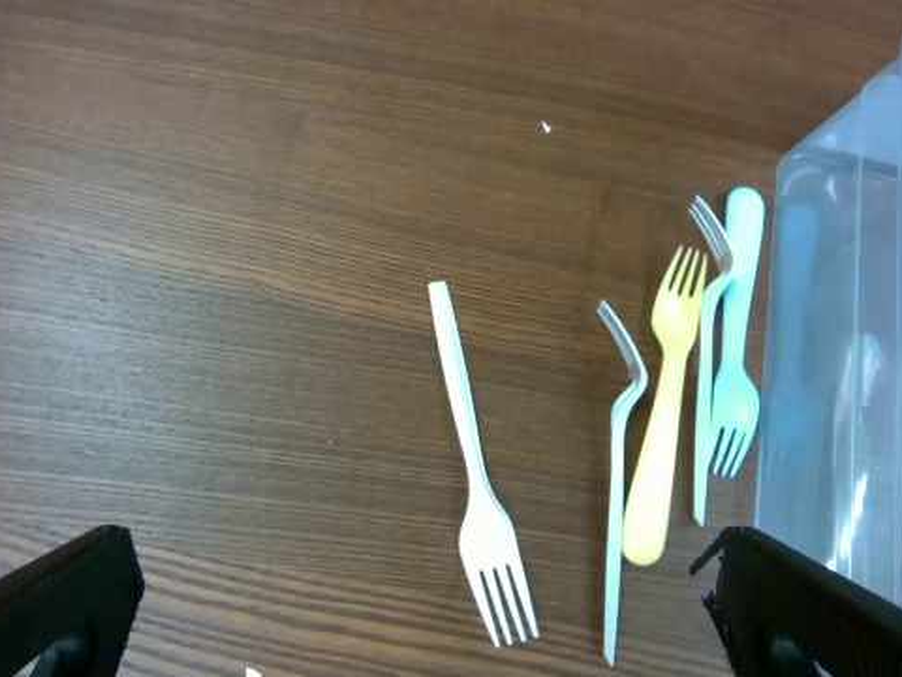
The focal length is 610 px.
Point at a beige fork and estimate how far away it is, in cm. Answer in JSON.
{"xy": [679, 298], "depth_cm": 31.7}
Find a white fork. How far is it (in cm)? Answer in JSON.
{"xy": [491, 555], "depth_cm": 27.8}
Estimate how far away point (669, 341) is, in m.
0.310
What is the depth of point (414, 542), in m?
0.278
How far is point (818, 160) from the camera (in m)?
0.327
